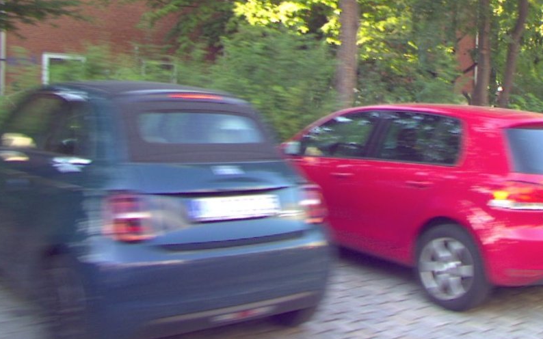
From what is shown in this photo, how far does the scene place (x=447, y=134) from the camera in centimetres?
526

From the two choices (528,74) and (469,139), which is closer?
(469,139)

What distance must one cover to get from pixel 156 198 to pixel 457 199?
7.97 ft

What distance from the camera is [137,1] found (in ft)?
84.2

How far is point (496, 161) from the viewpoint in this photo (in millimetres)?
4861

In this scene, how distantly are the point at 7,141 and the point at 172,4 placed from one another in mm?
17954

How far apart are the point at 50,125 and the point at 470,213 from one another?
293 cm

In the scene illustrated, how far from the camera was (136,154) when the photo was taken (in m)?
3.67

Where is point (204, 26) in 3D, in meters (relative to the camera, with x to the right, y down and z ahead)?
(-2.72, -5.63, 27.49)

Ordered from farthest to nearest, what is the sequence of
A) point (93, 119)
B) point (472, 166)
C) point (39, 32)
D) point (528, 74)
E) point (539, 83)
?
point (39, 32)
point (528, 74)
point (539, 83)
point (472, 166)
point (93, 119)

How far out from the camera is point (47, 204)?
3878mm

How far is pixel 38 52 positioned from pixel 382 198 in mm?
20621

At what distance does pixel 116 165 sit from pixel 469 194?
2.60 m

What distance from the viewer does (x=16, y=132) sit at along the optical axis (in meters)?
5.01

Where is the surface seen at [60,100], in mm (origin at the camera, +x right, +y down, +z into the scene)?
(-1309, -419, 4283)

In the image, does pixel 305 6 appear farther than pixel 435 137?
Yes

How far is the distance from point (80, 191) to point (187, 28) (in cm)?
2011

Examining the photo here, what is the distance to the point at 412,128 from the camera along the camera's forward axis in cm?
553

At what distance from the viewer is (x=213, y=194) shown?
12.0 ft

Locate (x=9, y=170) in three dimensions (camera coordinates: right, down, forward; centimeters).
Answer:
(-169, 0, 451)

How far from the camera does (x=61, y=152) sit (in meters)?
4.07

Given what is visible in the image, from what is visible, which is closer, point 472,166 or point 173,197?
point 173,197

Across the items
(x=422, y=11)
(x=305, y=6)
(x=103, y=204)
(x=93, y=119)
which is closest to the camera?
(x=103, y=204)
